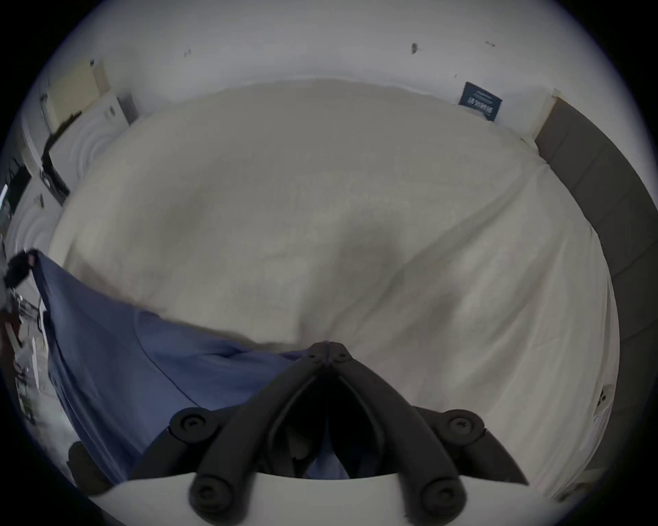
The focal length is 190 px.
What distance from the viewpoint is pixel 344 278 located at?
0.470ft

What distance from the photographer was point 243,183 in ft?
0.629

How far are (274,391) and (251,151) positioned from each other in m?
0.269

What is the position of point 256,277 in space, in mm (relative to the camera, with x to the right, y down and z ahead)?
(-57, 11, 146)

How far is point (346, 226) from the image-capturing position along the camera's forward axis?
163 mm

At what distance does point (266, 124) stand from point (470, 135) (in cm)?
41.2

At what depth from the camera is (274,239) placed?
159mm

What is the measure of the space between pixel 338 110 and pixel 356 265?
320mm

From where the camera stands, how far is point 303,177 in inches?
7.58

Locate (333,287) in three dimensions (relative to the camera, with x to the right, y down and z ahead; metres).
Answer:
(0.004, 0.018, 0.141)

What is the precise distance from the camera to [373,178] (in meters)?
0.192

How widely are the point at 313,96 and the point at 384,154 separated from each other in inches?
12.11

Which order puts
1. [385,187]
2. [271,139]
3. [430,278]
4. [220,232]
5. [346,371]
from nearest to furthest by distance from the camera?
[346,371], [430,278], [220,232], [385,187], [271,139]

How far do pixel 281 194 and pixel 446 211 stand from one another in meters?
0.168

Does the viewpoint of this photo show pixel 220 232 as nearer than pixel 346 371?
No

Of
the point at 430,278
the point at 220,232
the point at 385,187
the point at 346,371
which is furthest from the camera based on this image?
the point at 385,187

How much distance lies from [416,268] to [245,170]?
214mm

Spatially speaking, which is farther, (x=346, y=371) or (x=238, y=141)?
(x=238, y=141)

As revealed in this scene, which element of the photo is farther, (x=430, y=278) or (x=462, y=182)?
(x=462, y=182)

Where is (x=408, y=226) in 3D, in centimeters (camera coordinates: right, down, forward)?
(7.1, -3.3, 16.2)

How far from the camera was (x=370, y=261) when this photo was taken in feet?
0.487

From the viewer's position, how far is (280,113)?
0.940 ft

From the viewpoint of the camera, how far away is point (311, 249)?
0.154 meters
